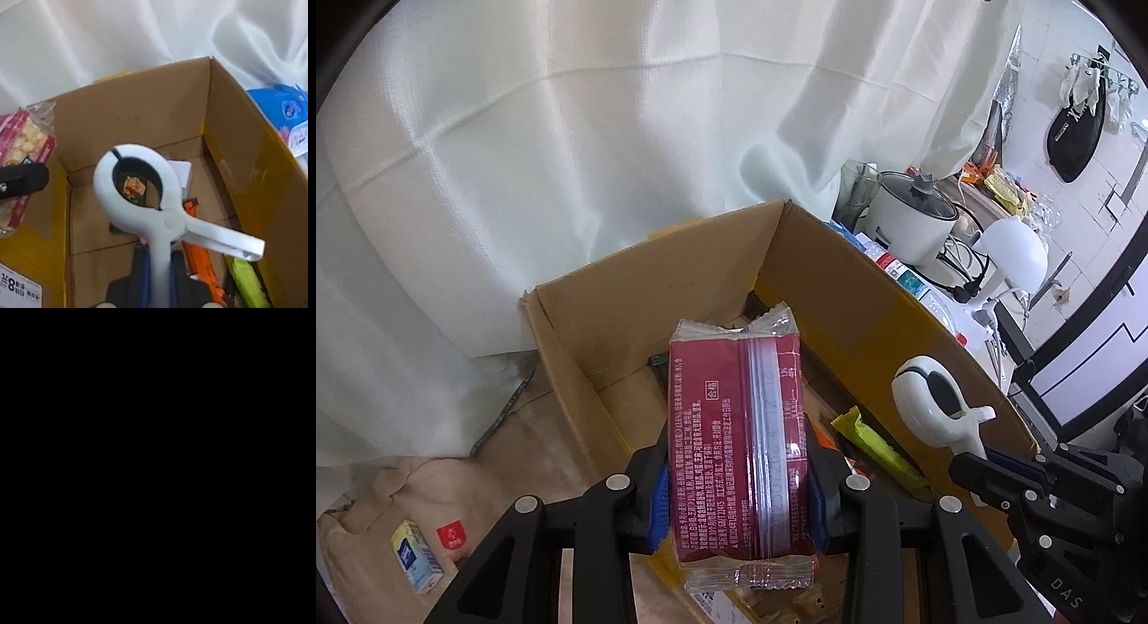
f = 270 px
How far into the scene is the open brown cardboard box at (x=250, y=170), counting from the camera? Roughly 9.4 inches from the viewpoint.
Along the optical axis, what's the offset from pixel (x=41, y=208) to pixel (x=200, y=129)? Around 3.6 inches, I think.
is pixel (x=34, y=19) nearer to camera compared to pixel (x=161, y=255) no
